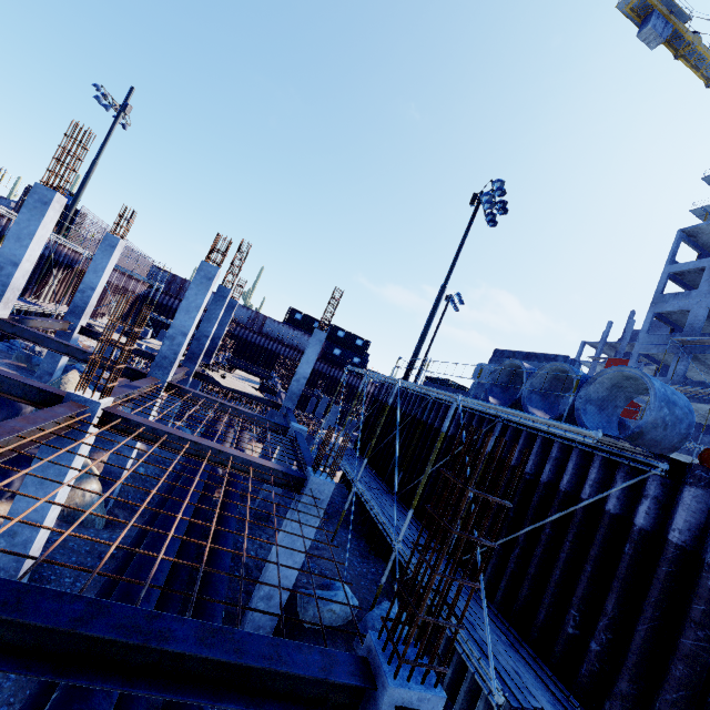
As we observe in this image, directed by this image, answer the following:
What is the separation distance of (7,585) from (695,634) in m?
7.65

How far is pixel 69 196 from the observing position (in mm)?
30656

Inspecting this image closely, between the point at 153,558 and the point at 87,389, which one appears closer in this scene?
the point at 153,558

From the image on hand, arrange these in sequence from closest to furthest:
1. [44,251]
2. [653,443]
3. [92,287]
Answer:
[653,443] → [92,287] → [44,251]

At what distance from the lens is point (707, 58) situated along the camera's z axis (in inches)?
1550

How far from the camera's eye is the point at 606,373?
804 centimetres

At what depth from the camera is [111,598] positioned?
5.60 metres

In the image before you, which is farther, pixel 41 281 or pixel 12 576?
pixel 41 281

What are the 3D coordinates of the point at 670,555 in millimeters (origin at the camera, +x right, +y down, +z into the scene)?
(4664, 2959, 5246)

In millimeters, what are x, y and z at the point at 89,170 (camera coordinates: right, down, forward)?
(-17518, -12179, 23406)

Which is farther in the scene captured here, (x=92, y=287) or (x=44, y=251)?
(x=44, y=251)

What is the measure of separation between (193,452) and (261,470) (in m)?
1.48

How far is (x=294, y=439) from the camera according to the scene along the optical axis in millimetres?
11766

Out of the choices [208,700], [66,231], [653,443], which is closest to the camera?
[208,700]

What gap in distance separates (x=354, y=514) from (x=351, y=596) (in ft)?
20.7

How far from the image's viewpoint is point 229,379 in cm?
1803

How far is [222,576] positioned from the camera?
311 inches

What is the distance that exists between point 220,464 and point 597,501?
751 centimetres

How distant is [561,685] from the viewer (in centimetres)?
572

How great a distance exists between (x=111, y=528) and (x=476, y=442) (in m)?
12.3

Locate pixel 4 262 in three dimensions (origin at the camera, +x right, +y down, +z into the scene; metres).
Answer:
(-10.28, -2.72, 10.43)

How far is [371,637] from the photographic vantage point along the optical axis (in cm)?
356

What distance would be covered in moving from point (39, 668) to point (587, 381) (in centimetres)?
980
